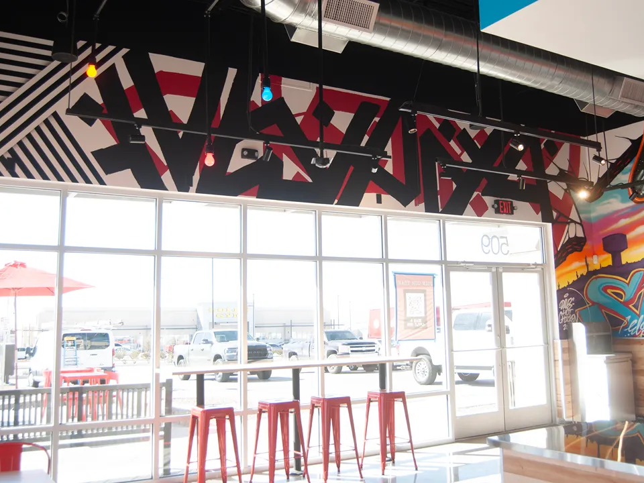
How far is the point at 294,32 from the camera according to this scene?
5.72 m

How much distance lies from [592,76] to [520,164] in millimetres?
2018

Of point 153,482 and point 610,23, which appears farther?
point 153,482

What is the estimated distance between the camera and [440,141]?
785 cm

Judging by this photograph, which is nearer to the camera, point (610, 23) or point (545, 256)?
point (610, 23)

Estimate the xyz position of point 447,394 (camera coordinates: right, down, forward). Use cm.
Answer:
(160, 195, 758)

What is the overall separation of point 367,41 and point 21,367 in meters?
4.24

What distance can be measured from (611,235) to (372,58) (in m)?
4.52

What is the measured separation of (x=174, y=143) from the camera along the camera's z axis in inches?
238

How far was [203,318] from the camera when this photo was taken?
6.20 metres

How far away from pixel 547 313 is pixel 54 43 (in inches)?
280

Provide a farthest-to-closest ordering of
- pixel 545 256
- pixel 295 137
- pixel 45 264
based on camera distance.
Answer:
pixel 545 256
pixel 295 137
pixel 45 264

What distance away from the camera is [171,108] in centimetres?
606

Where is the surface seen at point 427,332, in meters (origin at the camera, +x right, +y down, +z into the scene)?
(1.35, 1.16, 7.60)

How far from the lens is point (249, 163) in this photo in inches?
253

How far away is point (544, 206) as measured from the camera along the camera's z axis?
8646mm

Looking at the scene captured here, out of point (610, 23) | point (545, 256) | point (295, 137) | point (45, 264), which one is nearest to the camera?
point (610, 23)

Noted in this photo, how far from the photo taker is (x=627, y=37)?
339 centimetres

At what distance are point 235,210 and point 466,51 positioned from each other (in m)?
2.87

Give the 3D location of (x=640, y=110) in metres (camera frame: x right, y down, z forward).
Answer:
(4.10, -1.69, 7.61)

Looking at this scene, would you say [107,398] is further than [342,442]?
No

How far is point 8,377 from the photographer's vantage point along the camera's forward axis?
5.33m

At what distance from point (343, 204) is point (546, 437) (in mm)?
4313
